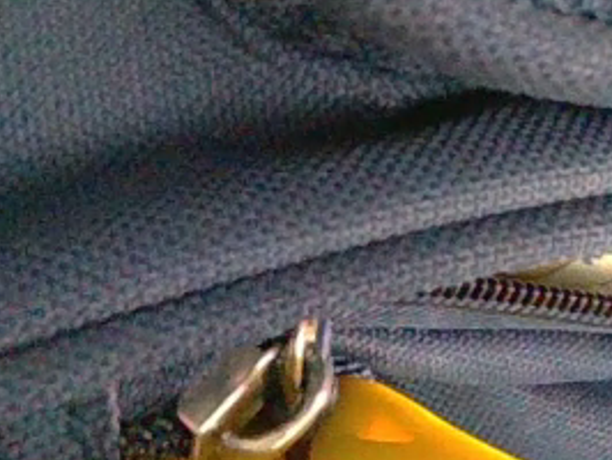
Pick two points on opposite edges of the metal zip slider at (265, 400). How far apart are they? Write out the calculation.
Real size ≈ 1.2 cm
Edge pixels: (192, 432), (332, 371)
Size in pixels = sqrt((332 - 192)^2 + (432 - 371)^2) = 153 px
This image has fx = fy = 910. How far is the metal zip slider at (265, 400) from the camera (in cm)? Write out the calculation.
Distance = focal length * real size / size in pixels = 910 * 1.2 / 153 = 7.1 cm
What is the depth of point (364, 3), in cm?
6.1
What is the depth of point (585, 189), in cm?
6.8
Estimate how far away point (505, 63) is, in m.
0.06
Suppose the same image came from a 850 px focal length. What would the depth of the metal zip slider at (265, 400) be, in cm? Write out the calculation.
Distance = focal length * real size / size in pixels = 850 * 1.2 / 153 = 6.7 cm
